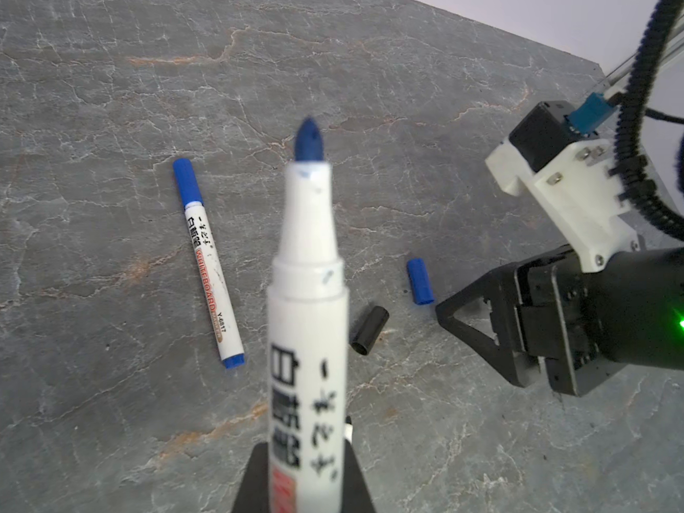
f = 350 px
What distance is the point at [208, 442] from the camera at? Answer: 190 millimetres from the camera.
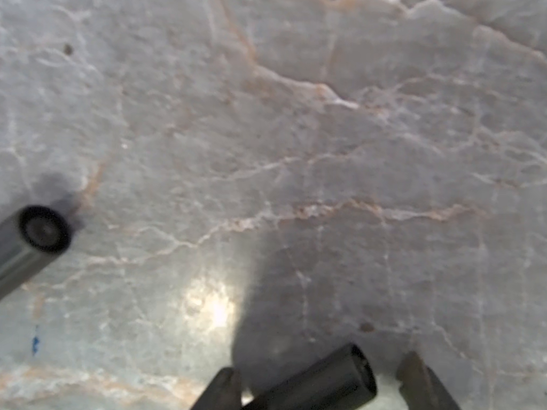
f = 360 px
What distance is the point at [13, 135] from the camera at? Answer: 94 millimetres from the camera.
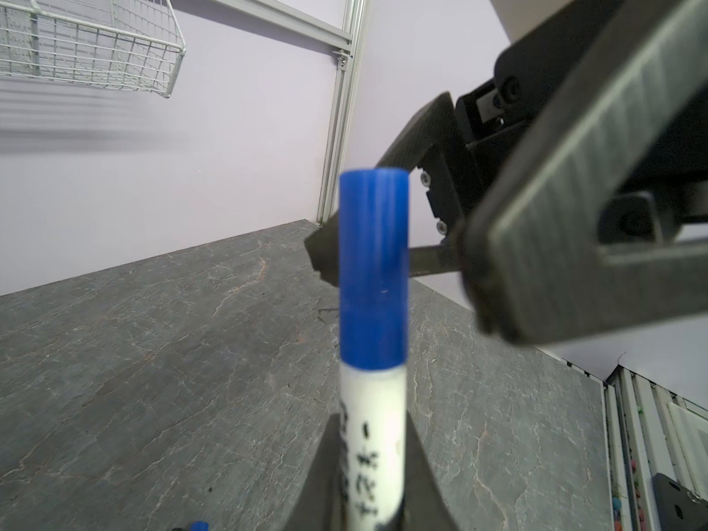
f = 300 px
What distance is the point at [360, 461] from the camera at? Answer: 56 millimetres from the camera.
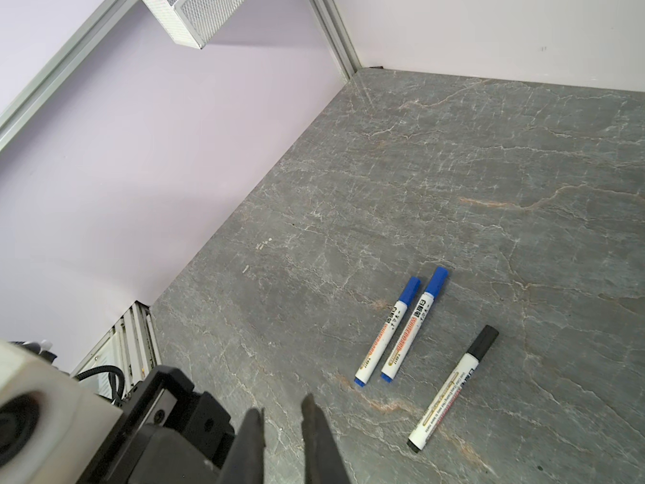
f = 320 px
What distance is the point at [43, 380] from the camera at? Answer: 73 millimetres from the camera.
